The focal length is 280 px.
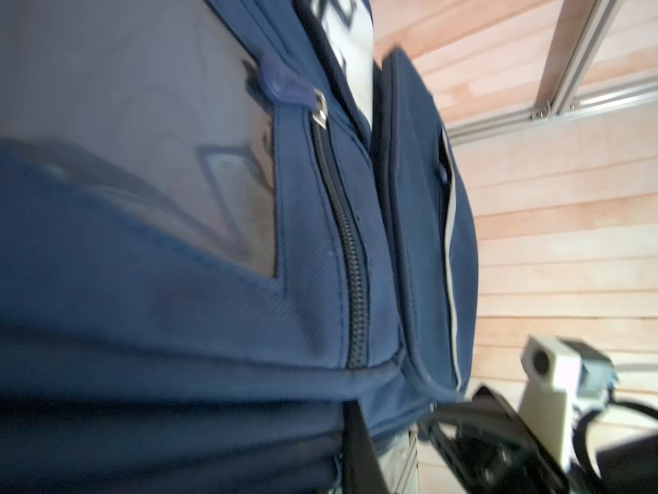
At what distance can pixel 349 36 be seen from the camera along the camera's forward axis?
0.16 meters

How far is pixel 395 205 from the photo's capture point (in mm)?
128

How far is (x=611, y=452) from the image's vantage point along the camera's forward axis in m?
0.22

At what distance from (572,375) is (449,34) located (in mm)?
519

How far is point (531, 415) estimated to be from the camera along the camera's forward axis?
228mm

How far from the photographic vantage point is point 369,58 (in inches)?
7.12

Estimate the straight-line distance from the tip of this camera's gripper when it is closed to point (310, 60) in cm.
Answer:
13.0

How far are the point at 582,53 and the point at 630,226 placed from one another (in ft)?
1.20

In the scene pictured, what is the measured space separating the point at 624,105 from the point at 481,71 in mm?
347

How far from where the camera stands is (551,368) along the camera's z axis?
0.20 m

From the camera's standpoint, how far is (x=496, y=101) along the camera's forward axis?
0.65 metres

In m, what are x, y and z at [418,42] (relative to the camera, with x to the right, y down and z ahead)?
(0.160, -0.338, 0.494)

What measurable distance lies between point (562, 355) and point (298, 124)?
9.60 inches

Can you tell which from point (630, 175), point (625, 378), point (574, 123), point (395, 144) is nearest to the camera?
point (395, 144)

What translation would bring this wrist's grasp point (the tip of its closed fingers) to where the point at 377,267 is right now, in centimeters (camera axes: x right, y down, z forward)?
(1.6, -4.6, 0.3)

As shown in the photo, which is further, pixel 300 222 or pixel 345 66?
pixel 345 66

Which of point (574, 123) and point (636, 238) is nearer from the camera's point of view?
point (636, 238)

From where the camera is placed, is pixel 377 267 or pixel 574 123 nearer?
pixel 377 267

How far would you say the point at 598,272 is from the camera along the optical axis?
0.60 metres

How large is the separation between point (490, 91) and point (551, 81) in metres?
0.12

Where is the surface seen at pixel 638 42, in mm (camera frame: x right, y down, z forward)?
(566, -348, 502)

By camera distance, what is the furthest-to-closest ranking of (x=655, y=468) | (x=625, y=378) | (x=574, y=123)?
(x=574, y=123)
(x=625, y=378)
(x=655, y=468)

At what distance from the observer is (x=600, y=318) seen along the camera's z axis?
59.1cm

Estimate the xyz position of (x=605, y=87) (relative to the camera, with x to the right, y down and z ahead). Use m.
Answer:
(0.607, -0.327, 0.601)

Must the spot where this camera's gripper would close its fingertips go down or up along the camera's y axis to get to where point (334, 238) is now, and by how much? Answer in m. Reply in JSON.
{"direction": "up", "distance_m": 0.055}

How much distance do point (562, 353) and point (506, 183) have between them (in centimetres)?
61.2
